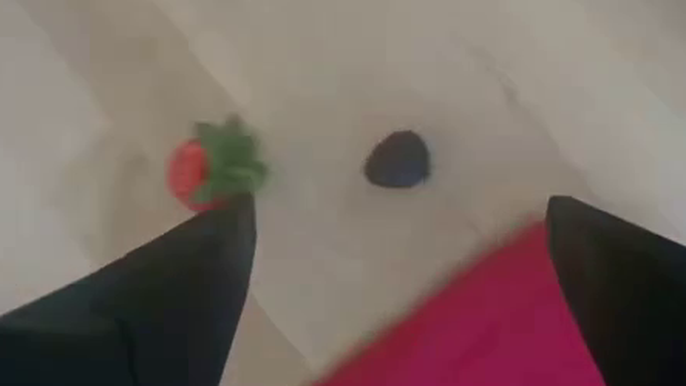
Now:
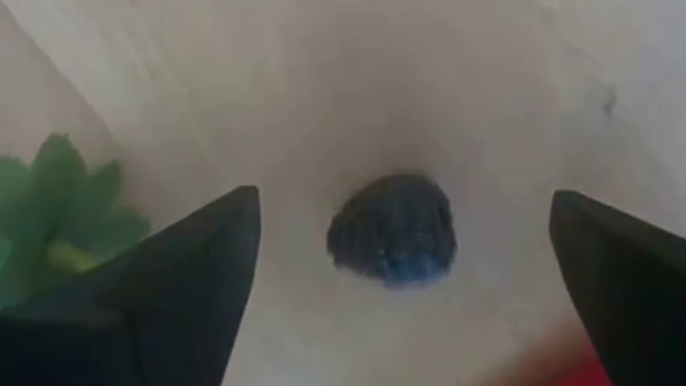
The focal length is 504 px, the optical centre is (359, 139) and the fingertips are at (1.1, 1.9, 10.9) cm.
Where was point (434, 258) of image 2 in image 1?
[418, 169]
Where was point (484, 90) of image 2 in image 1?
[443, 89]
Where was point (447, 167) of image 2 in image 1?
[424, 127]
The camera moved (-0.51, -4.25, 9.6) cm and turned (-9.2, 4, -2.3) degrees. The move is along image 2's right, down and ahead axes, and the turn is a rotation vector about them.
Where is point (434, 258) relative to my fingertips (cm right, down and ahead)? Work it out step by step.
In image 1: (418, 169)
Lens distortion: small
Corrected for the turn = (418, 169) rotated by (9.2, -4, 2.3) degrees = (383, 90)
Shift in y = 90 - 258 = -168 px
Pixels from centre = 90 - 139 = -49 px
Depth = (focal length × move down - pixels from centre × move ahead) / shift = (504 × (-4.25) - (-49) × 9.6) / (-168) = (-2142 - (-470.4)) / (-168) = -1671.6 / (-168) = 9.9 cm
Right of the camera = (x - centre x) × depth / focal length = (434 - 359) × 9.9 / 504 = 1.5 cm
Down from the camera = (y - centre y) × depth / focal length = (258 - 139) × 9.9 / 504 = 2.3 cm
From the fingertips = (right, down, depth) - fingertips = (1.5, 2.3, 9.9) - (1.1, 1.9, 10.9) = (0.4, 0.4, -1.0) cm
If I closed now, would that point be between the fingertips? yes
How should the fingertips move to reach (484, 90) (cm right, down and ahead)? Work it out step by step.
In image 1: (443, 89)
Lens distortion: small
Corrected for the turn = (443, 89) rotated by (9.2, -4, 2.3) degrees = (413, 9)
Shift in y = 9 - 90 = -81 px
Pixels from centre = 9 - 139 = -130 px
Depth = (focal length × move down - pixels from centre × move ahead) / shift = (504 × (-4.25) - (-130) × 9.6) / (-81) = (-2142 - (-1248)) / (-81) = -894 / (-81) = 11.0 cm
Right of the camera = (x - centre x) × depth / focal length = (484 - 359) × 11.0 / 504 = 2.7 cm
Down from the camera = (y - centre y) × depth / focal length = (90 - 139) × 11.0 / 504 = -1.1 cm
From the fingertips = (right, down, depth) - fingertips = (2.7, -1.1, 11.0) - (1.1, 1.9, 10.9) = (1.6, -3.0, 0.1) cm
If I closed now, would that point be between the fingertips? no
